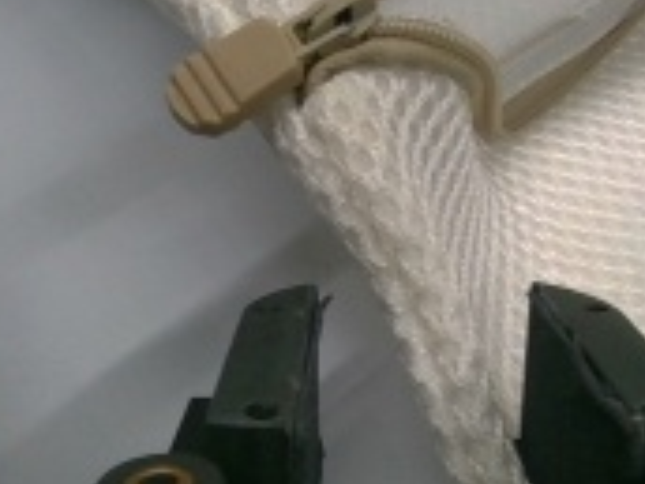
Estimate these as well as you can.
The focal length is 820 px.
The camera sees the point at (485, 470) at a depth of 9 cm.
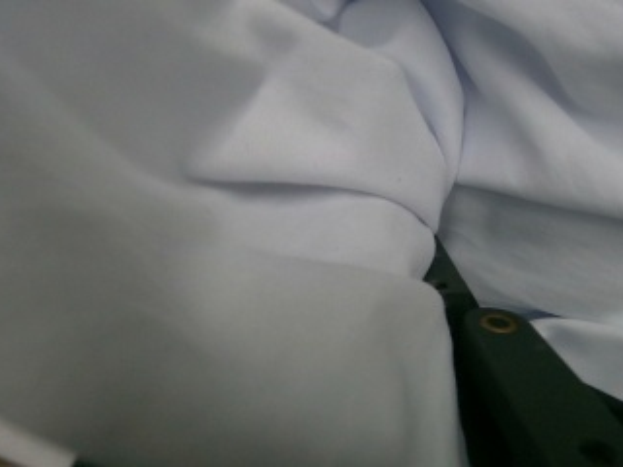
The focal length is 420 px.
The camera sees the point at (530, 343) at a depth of 7 cm.
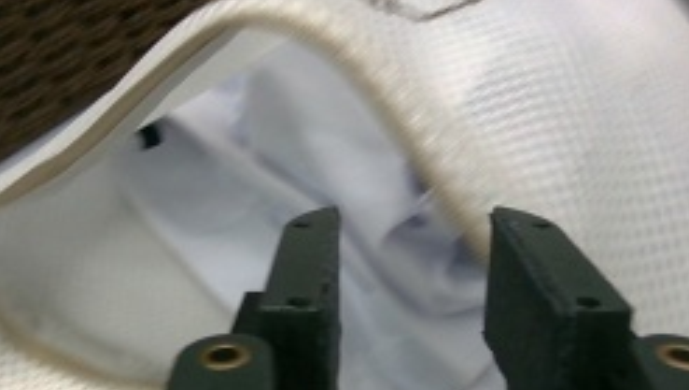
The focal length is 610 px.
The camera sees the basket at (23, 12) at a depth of 28 cm.
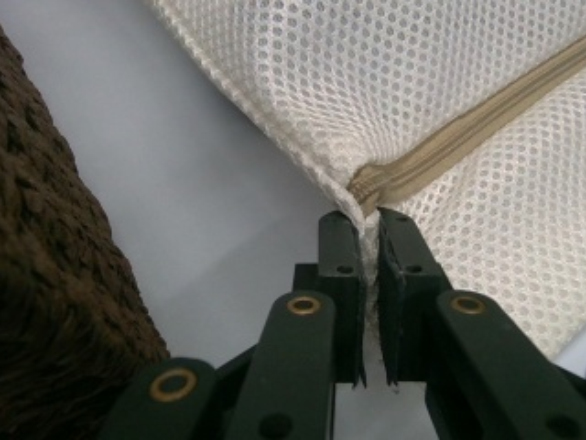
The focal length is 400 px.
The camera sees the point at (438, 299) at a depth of 7 cm.
